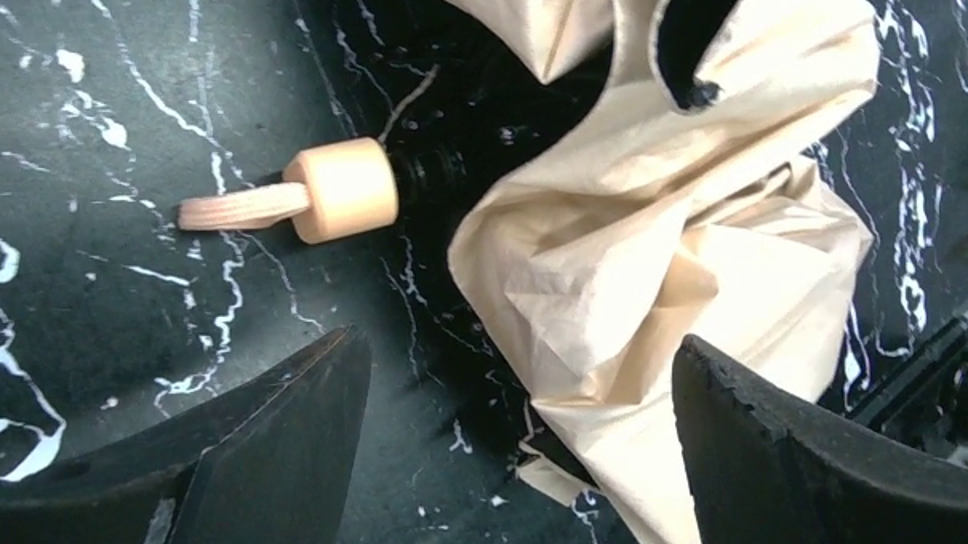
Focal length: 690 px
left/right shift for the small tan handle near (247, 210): left by 7.5 cm
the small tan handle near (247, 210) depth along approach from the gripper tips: 5.1 cm
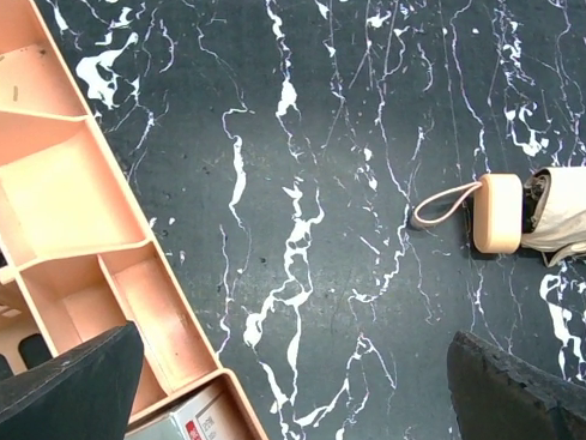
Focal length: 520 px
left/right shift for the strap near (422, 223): right by 8.6 cm
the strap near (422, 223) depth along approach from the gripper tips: 17.0 cm
